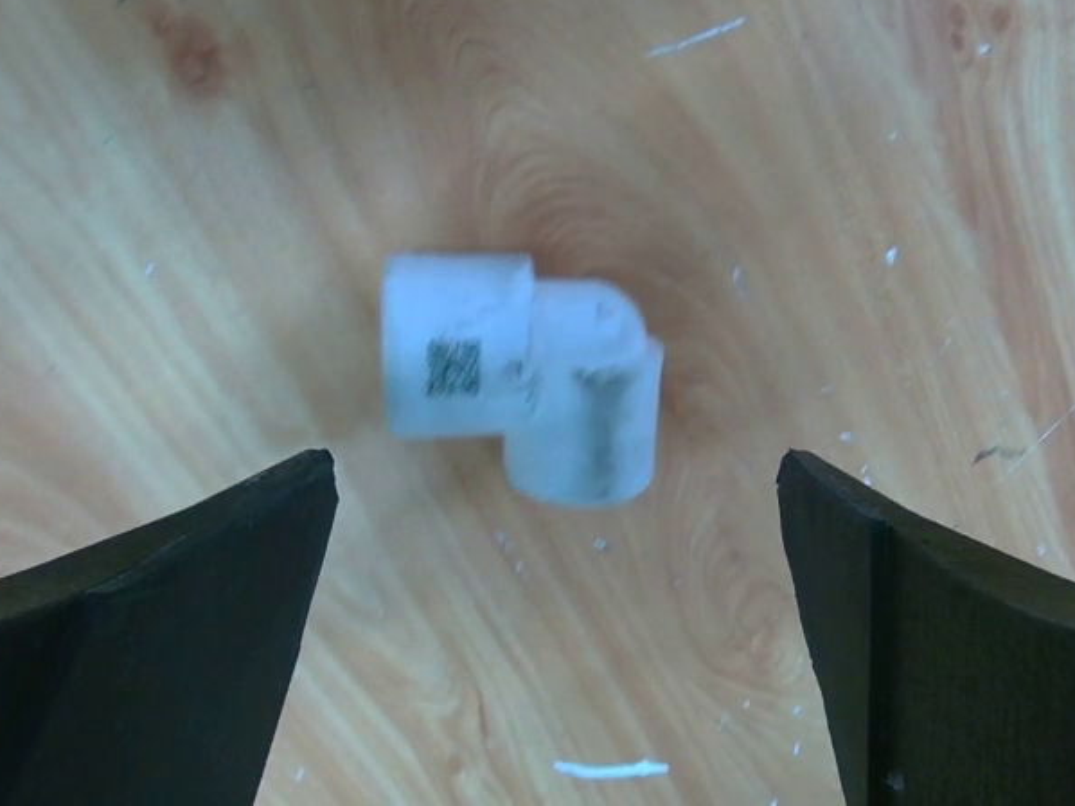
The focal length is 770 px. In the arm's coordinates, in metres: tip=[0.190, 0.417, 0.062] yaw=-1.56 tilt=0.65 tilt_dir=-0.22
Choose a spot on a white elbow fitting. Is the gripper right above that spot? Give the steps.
White elbow fitting: at (520, 357)
Spot straight below the gripper: (550, 460)
Offset right in the picture ≈ -0.006 m
Offset up in the picture ≈ 0.022 m
Picture right, in the arm's axes = (cos(yaw), sin(yaw)) = (cos(-1.56), sin(-1.56)) = (0.011, -1.000)
Picture up, in the arm's axes = (-sin(yaw), cos(yaw)) = (1.000, 0.011)
Move = offset right × picture right + offset up × picture up = -0.006 × (0.011, -1.000) + 0.022 × (1.000, 0.011) = (0.022, 0.006) m
New position = tip + move = (0.190, 0.417) + (0.022, 0.006) = (0.212, 0.423) m
Distance to move = √(0.022² + 0.006²) = 0.023 m
Lined up (within 0.02 m)? 0.023 ≥ 0.02, so no
